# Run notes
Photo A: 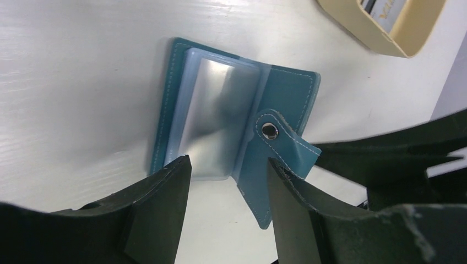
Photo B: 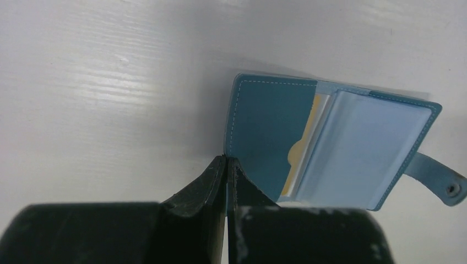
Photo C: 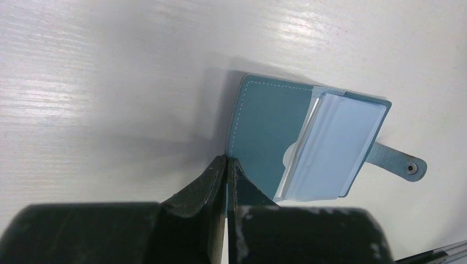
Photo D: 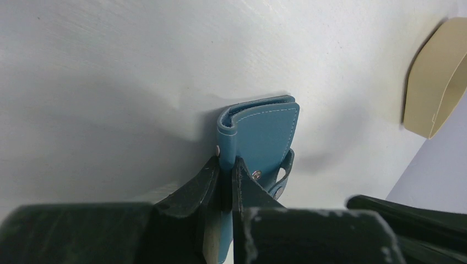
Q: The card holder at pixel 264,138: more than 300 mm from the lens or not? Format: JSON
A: {"value": false}
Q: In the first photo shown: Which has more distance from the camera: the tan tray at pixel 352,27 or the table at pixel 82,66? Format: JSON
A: {"value": "tan tray"}
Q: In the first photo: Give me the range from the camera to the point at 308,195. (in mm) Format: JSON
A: {"value_mm": 85}
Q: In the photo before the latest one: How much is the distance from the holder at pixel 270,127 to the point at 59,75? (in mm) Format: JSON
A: {"value_mm": 118}
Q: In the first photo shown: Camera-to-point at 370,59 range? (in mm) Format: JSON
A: {"value_mm": 307}
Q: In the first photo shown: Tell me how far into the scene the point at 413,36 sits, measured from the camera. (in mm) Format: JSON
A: {"value_mm": 288}
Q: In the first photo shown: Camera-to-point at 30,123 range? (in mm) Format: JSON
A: {"value_mm": 131}
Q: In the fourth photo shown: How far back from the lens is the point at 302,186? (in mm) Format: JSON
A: {"value_mm": 257}
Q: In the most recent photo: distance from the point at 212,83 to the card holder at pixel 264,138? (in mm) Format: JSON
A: {"value_mm": 52}
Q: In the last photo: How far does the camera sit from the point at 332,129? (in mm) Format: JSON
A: {"value_mm": 238}
